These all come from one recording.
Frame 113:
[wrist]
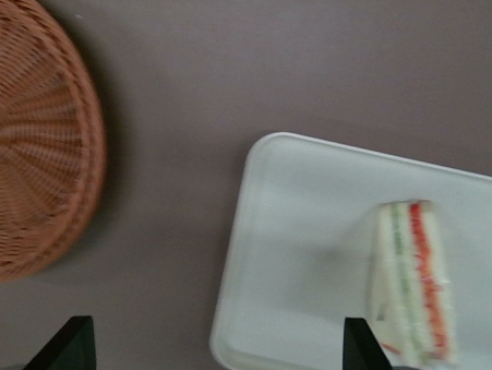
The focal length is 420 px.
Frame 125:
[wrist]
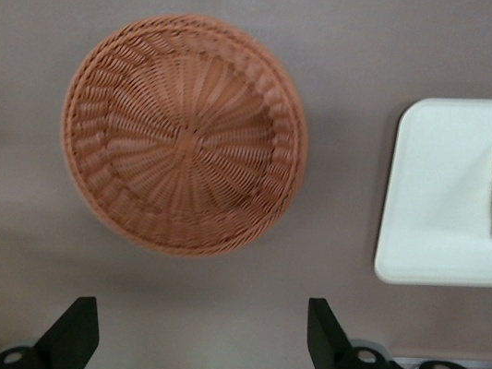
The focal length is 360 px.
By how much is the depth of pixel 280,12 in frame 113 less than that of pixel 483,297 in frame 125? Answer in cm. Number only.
18.0
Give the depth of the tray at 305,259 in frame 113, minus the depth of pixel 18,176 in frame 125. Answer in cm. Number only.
-6.5
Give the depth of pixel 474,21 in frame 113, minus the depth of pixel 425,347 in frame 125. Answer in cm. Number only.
-23.3
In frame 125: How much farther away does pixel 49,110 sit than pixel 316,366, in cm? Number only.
32.7
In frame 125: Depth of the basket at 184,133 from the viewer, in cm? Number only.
45.9
